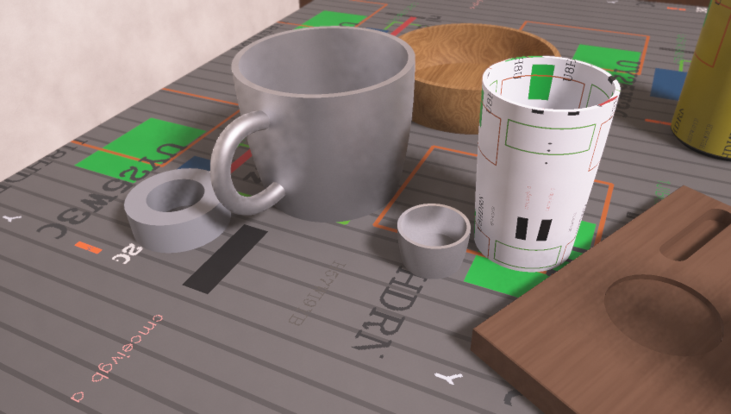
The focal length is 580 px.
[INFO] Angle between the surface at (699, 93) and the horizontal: 90 degrees
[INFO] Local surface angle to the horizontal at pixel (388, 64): 88 degrees
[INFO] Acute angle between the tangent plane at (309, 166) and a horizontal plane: 85 degrees
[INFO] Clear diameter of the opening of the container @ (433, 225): 3 cm
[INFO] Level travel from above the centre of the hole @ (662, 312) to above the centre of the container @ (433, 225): 11 cm
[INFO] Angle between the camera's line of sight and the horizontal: 36 degrees
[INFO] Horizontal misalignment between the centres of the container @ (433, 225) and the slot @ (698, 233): 13 cm
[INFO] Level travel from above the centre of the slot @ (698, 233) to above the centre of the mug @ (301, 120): 20 cm
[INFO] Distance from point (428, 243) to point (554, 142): 9 cm
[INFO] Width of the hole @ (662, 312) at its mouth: 5 cm
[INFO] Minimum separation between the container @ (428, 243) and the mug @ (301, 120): 3 cm
